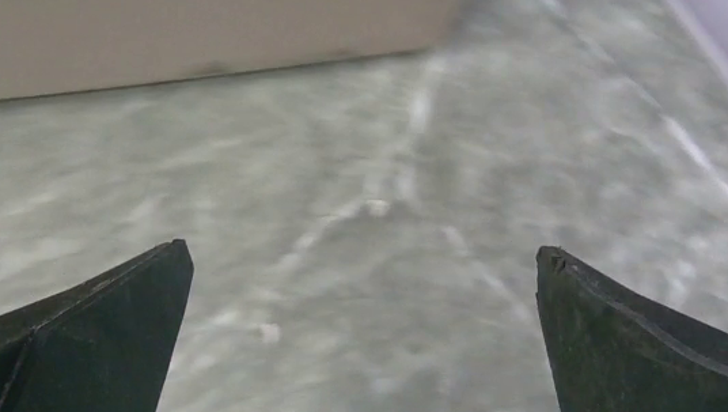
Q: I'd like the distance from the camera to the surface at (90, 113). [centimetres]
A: 29.8 cm
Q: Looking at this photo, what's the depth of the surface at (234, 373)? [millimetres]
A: 245 mm
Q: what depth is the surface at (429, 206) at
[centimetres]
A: 27.6 cm
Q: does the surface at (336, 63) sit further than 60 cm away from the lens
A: Nope
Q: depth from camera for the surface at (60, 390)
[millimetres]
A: 93 mm
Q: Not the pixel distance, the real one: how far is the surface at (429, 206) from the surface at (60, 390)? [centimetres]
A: 20.1 cm
